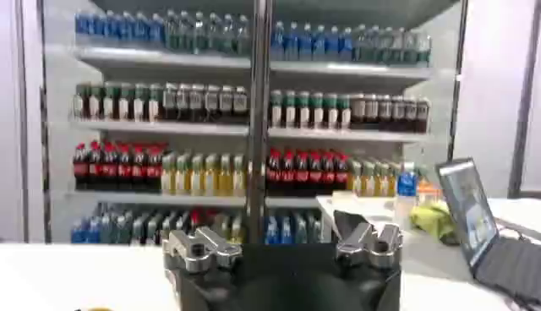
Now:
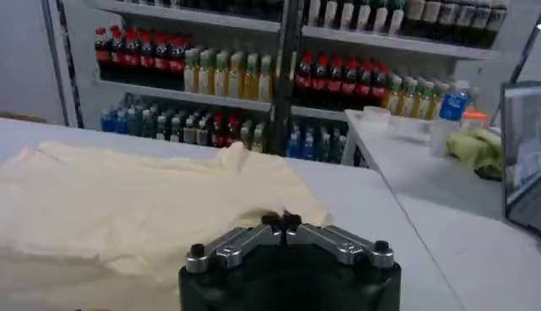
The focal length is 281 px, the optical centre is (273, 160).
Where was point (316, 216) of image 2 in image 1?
hidden
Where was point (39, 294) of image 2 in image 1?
out of view
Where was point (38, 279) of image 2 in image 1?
out of view
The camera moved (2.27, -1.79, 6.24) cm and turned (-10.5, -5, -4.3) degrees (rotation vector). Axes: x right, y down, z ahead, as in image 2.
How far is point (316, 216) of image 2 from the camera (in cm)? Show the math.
In image 1: hidden, so can't triangulate
Depth by eye: about 45.6 cm
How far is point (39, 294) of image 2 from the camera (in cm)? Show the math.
In image 1: out of view, so can't triangulate
Depth by eye: about 27.9 cm
